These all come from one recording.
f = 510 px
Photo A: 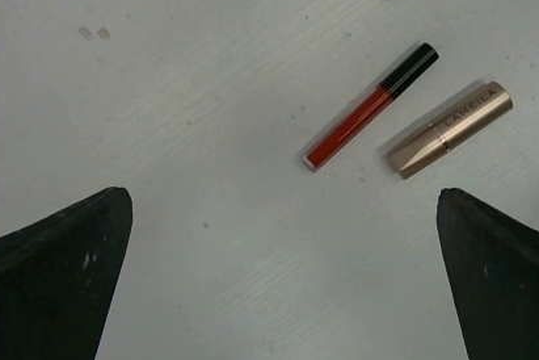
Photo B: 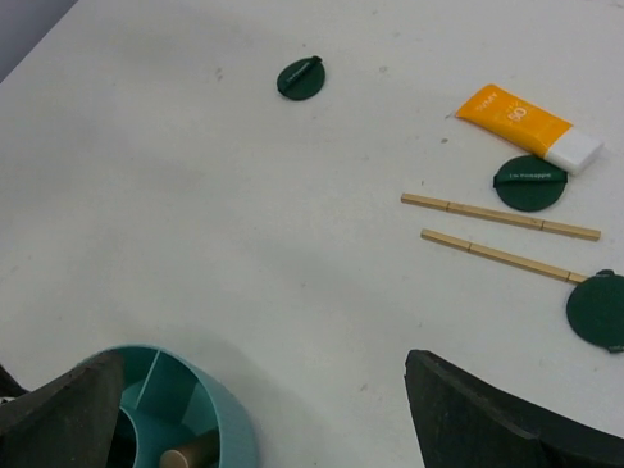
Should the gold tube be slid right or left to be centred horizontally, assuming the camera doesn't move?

right

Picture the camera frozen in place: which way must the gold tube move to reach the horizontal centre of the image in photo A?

left

